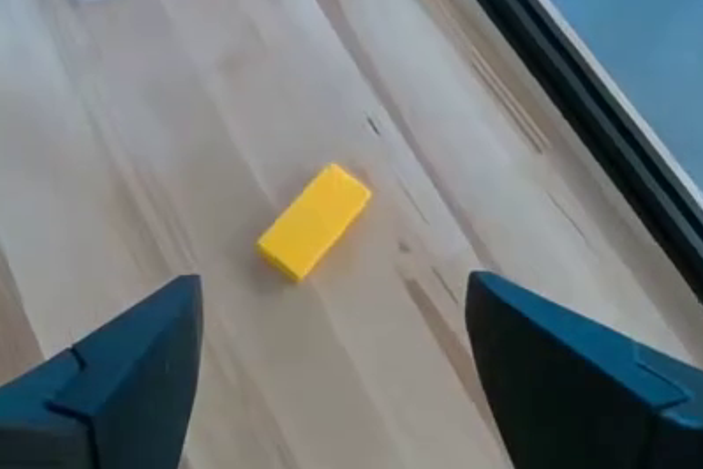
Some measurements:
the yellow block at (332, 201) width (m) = 0.030
